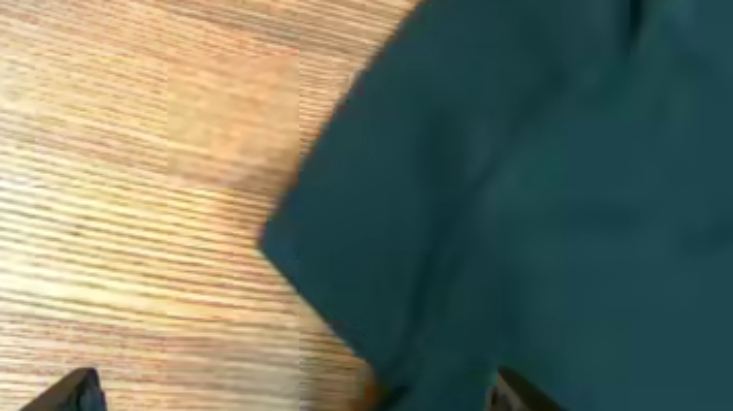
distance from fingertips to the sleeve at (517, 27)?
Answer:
Approx. 20.1 centimetres.
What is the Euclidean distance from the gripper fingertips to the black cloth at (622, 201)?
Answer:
Approx. 22.1 centimetres.
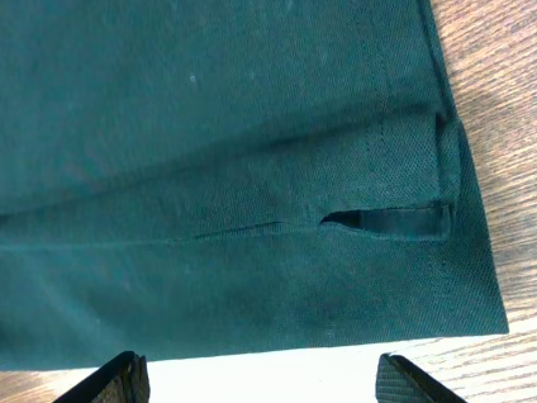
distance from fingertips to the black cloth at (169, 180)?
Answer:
Approx. 12.2 centimetres.
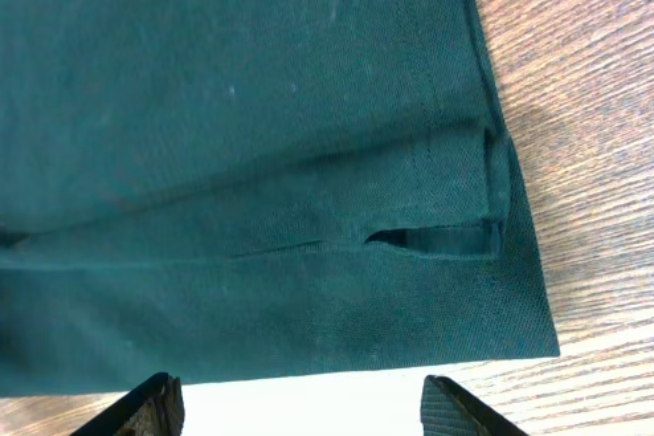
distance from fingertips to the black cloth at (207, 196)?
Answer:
Approx. 12.3 centimetres.
